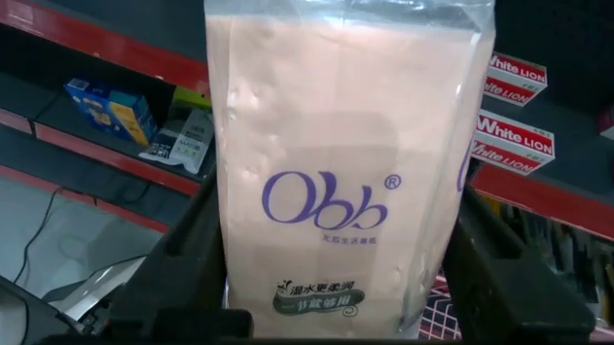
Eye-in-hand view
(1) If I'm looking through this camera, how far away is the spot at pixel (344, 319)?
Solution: It's roughly 0.10 metres from the lens.
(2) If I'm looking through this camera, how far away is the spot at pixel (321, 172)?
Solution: It's roughly 0.08 metres from the lens.
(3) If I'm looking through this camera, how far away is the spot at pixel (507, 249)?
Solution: It's roughly 0.08 metres from the lens.
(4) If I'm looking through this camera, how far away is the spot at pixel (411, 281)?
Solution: It's roughly 0.09 metres from the lens.
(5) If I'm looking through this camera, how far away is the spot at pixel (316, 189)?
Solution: It's roughly 0.08 metres from the lens.
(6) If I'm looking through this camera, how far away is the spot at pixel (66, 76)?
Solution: It's roughly 0.85 metres from the lens.
